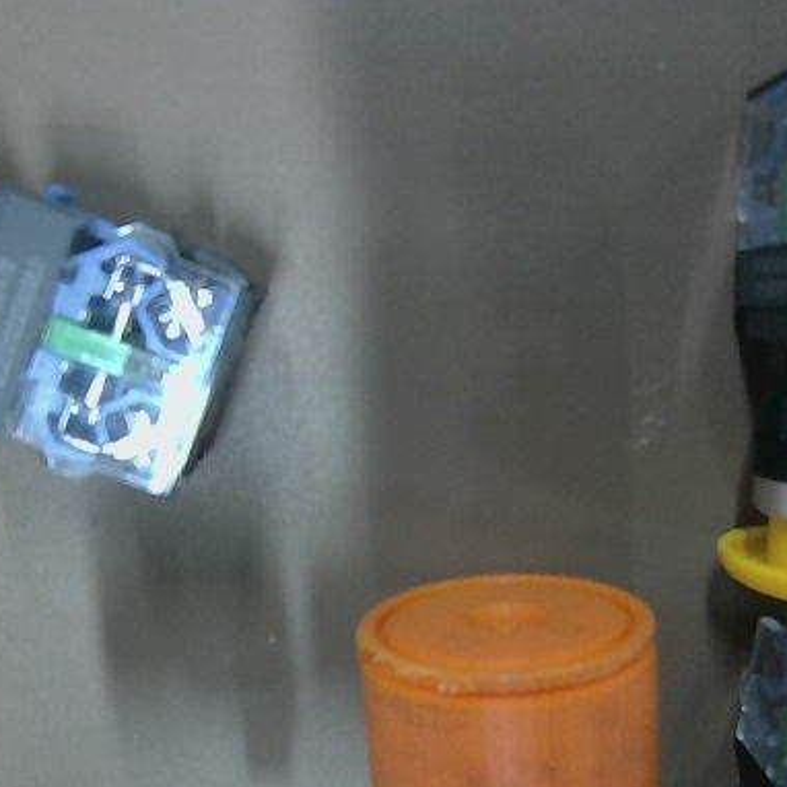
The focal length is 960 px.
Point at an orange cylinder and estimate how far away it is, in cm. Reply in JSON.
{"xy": [505, 685], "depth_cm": 12.7}
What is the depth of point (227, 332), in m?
0.135
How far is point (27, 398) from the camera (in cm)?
13.2
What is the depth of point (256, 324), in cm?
16.0
